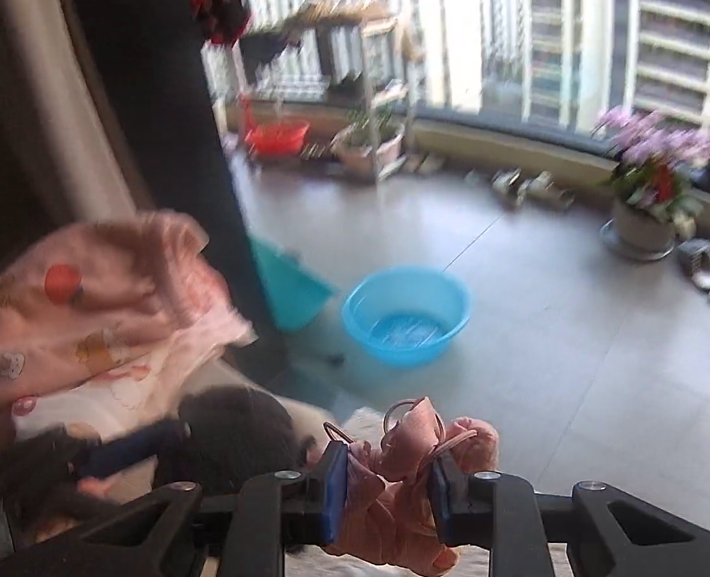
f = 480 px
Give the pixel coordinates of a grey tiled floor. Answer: (x=605, y=387)
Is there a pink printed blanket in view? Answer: Yes.
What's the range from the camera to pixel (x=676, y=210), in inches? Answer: 54.1
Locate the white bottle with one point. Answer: No white bottle visible.
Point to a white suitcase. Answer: Not in the image.
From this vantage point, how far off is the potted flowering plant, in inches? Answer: 55.5
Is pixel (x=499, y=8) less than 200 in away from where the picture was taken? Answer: Yes.
